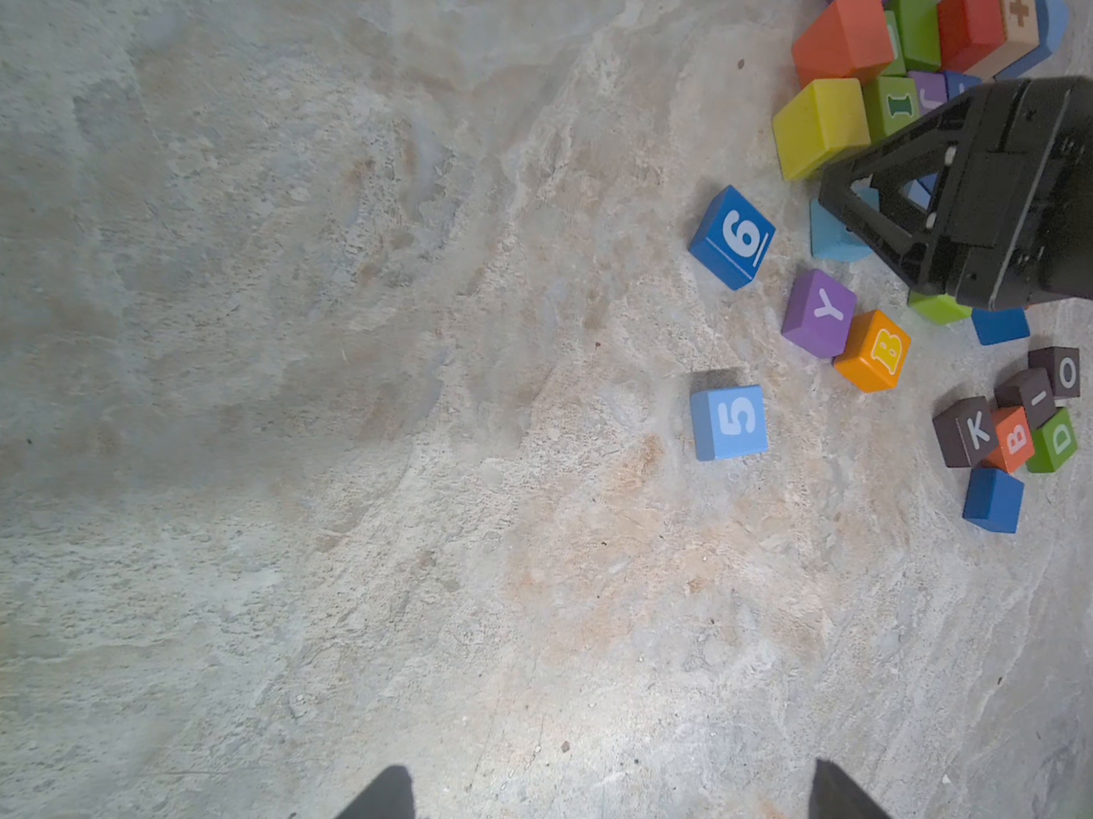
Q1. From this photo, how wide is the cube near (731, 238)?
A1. 3.3 centimetres

